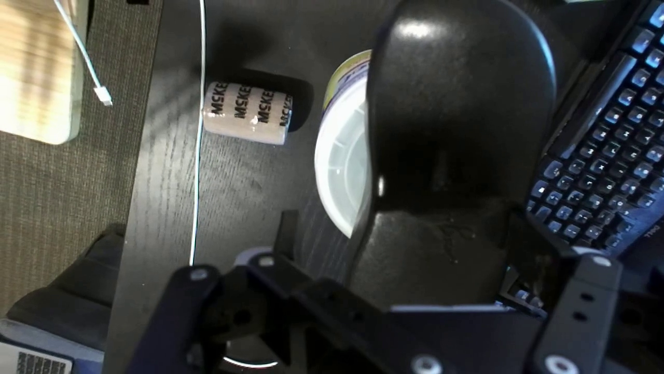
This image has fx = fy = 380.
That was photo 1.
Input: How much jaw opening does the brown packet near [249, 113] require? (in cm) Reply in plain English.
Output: The true width of the brown packet near [249, 113] is 5.0 centimeters.
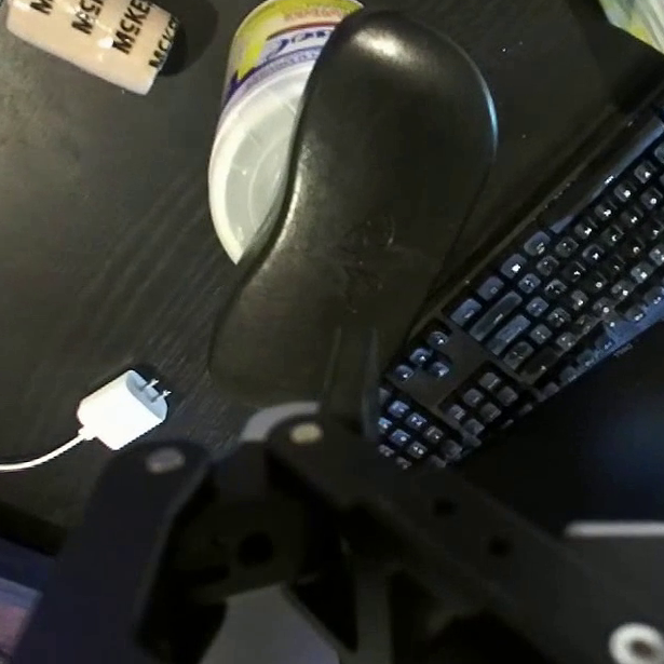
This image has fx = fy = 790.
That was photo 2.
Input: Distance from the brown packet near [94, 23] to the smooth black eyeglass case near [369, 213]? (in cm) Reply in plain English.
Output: The smooth black eyeglass case near [369, 213] and the brown packet near [94, 23] are 24.7 centimeters apart.
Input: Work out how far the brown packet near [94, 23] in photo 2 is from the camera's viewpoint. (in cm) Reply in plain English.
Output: Relative to the camera, the brown packet near [94, 23] in photo 2 sits at a depth of 42.8 centimeters.
